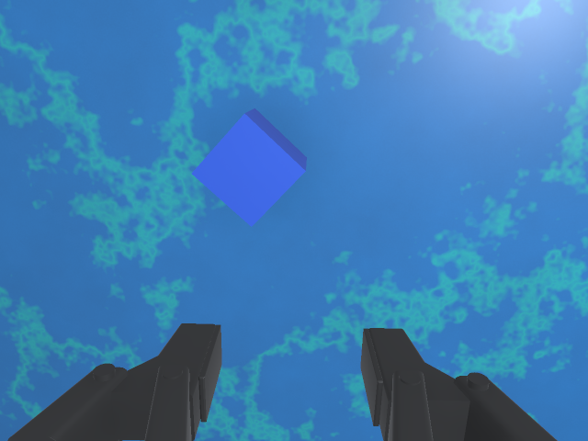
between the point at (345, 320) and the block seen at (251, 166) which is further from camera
The point at (345, 320)
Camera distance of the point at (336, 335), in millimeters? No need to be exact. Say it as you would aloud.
Two hundred ninety-eight millimetres
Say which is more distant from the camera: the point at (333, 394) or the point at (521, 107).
The point at (333, 394)
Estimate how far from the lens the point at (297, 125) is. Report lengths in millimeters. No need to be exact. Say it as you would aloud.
Two hundred fifty-eight millimetres
